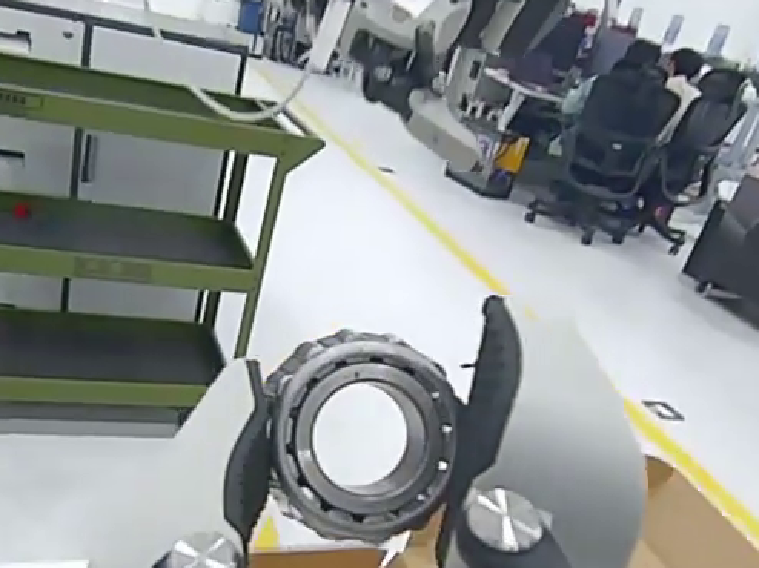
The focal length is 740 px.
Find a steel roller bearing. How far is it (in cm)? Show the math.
Position in the image: (397, 502)
Endpoints: (362, 333), (362, 541)
Size in pixels = 541 - 333 = 208 px
Physical size ≈ 3.4 cm
Distance = focal length * physical size / size in pixels = 740 * 3.4 / 208 = 12.1 cm
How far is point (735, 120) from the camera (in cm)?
359.5
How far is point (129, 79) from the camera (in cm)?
152.8
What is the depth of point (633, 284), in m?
3.193
